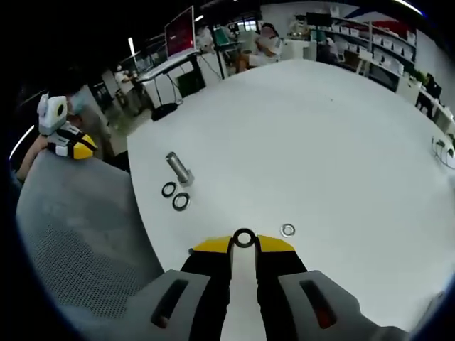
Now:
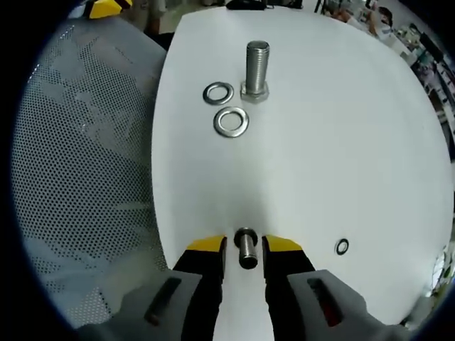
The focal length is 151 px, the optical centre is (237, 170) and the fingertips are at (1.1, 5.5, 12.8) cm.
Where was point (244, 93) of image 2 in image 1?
[181, 183]
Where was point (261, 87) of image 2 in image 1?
[188, 174]
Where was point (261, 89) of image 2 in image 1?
[188, 176]
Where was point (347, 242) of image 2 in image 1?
[292, 226]
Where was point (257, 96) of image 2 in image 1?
[188, 181]
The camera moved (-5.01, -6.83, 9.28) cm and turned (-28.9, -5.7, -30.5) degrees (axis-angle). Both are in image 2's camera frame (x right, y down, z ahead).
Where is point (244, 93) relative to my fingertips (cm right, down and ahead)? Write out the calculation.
Match in image 1: (181, 183)
Lens distortion: too large to triangulate
Depth ≈ 15.2 cm
Right of the camera ≈ 0.7 cm
Down from the camera ≈ -8.5 cm
From the fingertips = (right, down, depth) - fingertips = (0.7, -8.5, 15.2) - (1.1, 5.5, 12.8) = (-0.4, -14.0, 2.4) cm
If I closed now, would that point be between the fingertips? no
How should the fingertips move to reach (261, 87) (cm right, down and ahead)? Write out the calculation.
Match in image 1: (188, 174)
Lens distortion: too large to triangulate
Depth ≈ 13.7 cm
Right of the camera ≈ 2.5 cm
Down from the camera ≈ -8.6 cm
From the fingertips = (right, down, depth) - fingertips = (2.5, -8.6, 13.7) - (1.1, 5.5, 12.8) = (1.4, -14.1, 0.9) cm
If I closed now, would that point be between the fingertips? no
